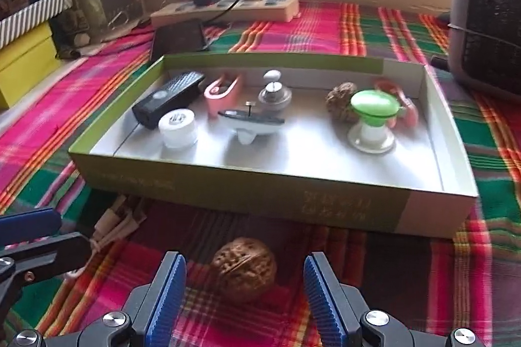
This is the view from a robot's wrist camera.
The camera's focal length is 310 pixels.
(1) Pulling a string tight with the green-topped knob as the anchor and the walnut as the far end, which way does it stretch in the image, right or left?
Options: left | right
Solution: left
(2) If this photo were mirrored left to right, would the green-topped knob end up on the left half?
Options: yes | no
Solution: yes
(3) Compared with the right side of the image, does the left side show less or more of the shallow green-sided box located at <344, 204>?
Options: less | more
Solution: less
